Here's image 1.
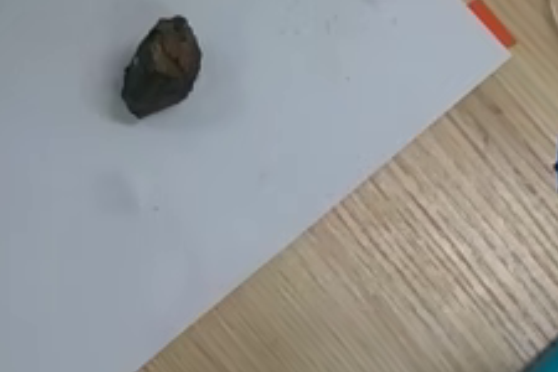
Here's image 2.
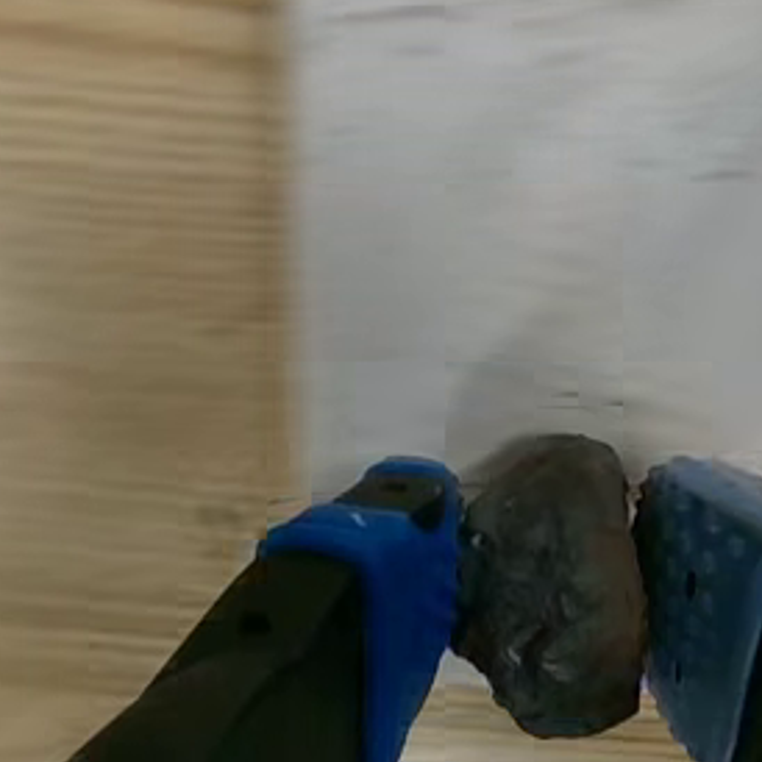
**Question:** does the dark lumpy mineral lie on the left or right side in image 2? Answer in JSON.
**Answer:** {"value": "right"}

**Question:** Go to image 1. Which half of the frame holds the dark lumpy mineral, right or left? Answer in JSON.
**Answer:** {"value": "left"}

